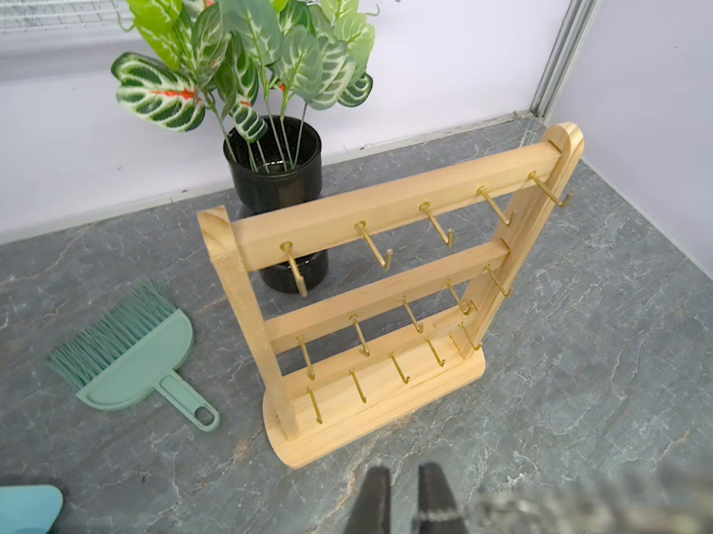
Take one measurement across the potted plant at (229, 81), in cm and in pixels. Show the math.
Actual size: about 22.7 cm
Opposite edges: (115, 76), (370, 89)
Apparent size = sqrt((370 - 115)^2 + (89 - 76)^2) = 255 px
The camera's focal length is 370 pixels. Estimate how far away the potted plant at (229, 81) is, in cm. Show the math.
Distance = focal length * actual size / apparent size = 370 * 22.7 / 255 = 32.9 cm
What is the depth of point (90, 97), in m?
0.447
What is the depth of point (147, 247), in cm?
50.1
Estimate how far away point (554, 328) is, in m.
0.492
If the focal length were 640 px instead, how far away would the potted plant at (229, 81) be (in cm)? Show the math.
Distance = focal length * actual size / apparent size = 640 * 22.7 / 255 = 57.0 cm
